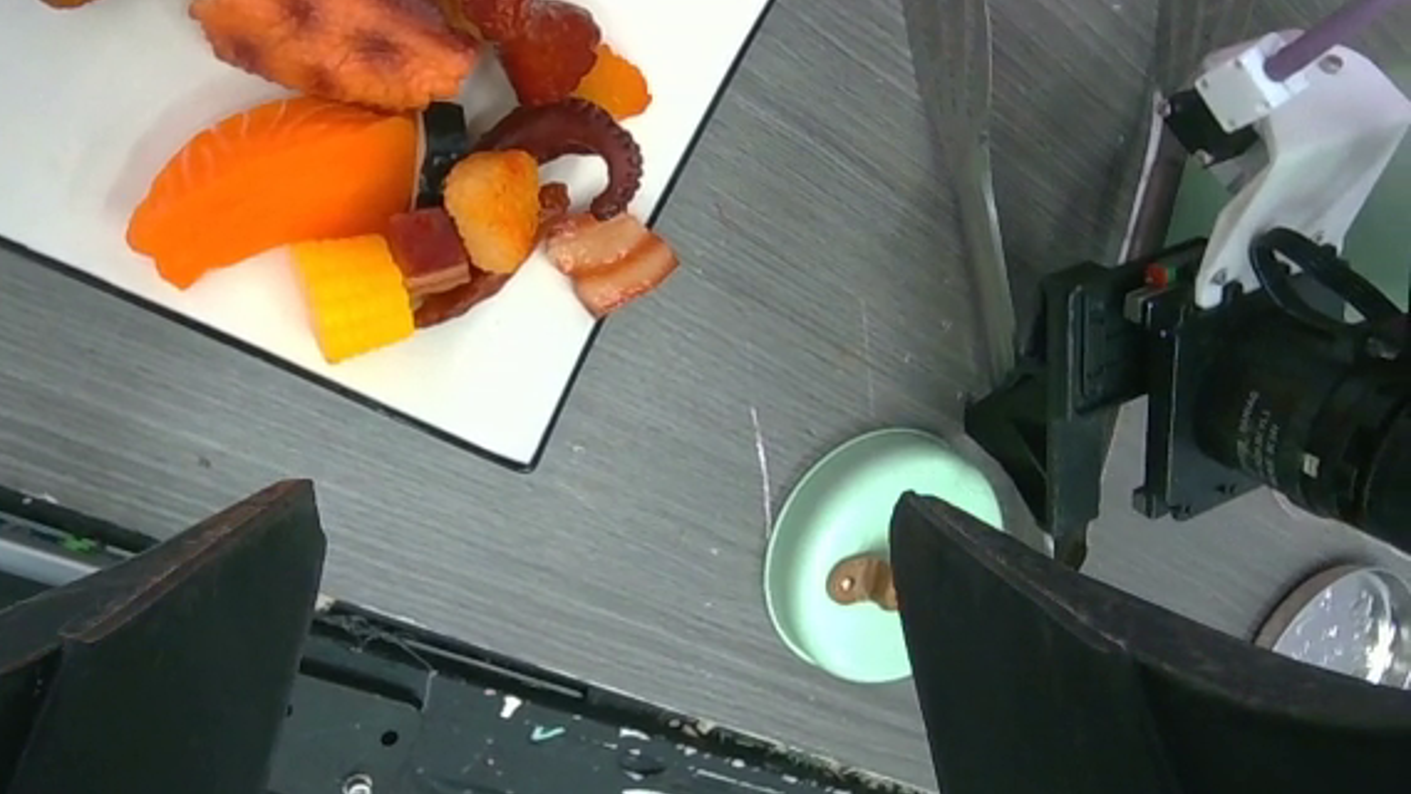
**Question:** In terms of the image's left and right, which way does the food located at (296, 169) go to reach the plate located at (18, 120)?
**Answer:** left

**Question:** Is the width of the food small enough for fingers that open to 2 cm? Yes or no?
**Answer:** no

